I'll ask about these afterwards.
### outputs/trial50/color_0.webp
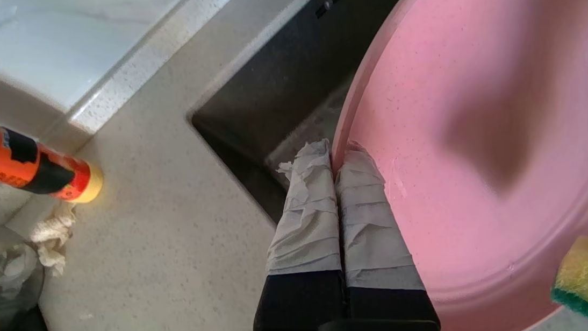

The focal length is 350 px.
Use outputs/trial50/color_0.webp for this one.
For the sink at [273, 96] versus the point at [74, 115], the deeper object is the sink at [273, 96].
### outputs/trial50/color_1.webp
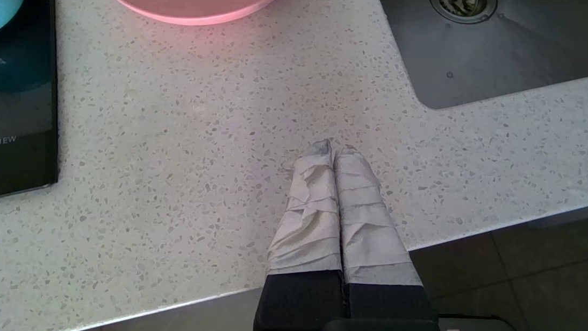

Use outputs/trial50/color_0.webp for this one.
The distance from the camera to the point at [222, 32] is 527 millimetres.
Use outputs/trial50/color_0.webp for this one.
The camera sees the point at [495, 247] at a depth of 188 millimetres.
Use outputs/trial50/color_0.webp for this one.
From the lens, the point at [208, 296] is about 387 millimetres away.
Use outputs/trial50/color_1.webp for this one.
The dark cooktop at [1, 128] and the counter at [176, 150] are 146 millimetres apart.
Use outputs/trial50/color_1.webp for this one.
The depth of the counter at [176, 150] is 274 millimetres.
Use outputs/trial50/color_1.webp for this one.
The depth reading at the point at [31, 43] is 309 millimetres.
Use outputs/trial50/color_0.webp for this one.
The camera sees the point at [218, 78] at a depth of 505 millimetres.
